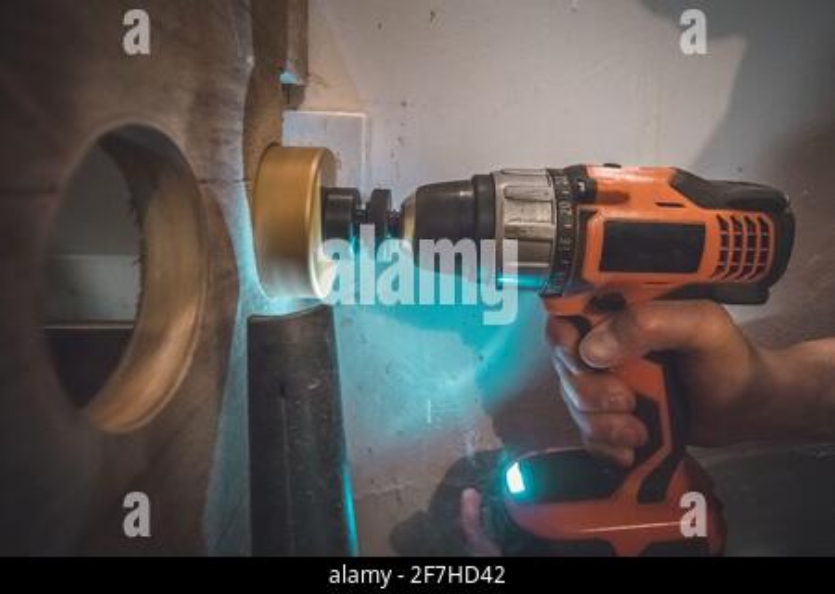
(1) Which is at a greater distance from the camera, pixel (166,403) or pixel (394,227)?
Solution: pixel (394,227)
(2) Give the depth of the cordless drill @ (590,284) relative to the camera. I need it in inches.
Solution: 12.9 inches
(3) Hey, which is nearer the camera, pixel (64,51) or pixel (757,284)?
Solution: pixel (64,51)
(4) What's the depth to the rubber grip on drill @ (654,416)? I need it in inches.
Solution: 13.7 inches
